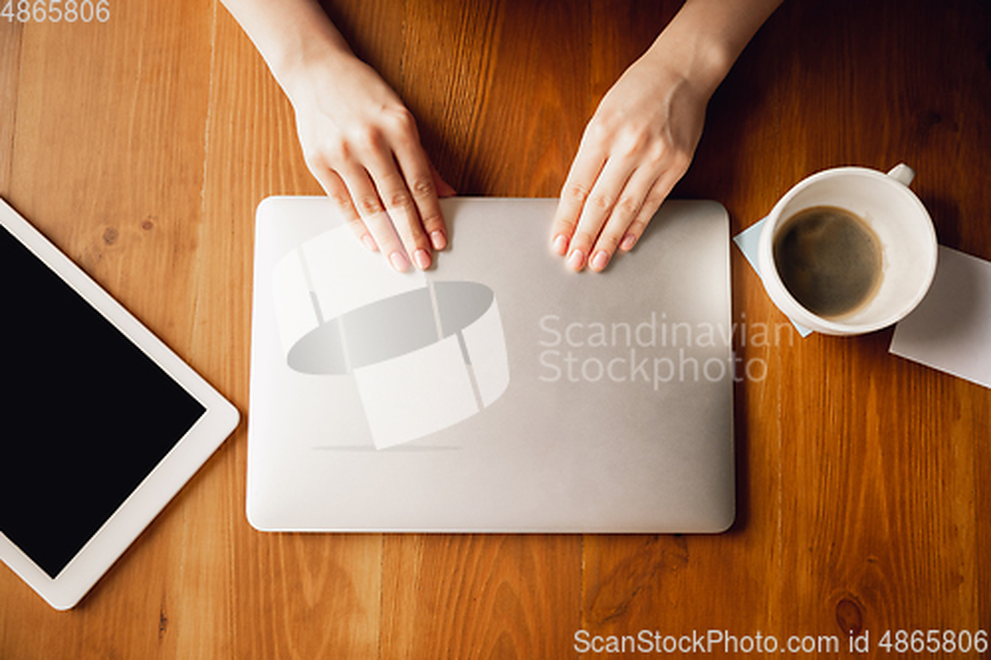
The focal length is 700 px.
The real width of the white coffee cup is roughly 10.6 cm.
The actual length of the silver laptop is close to 30.7 cm.
In the real scene, the silver laptop at pixel (490, 379) and the white coffee cup at pixel (888, 228) are separated by 27.1 cm, point to point.
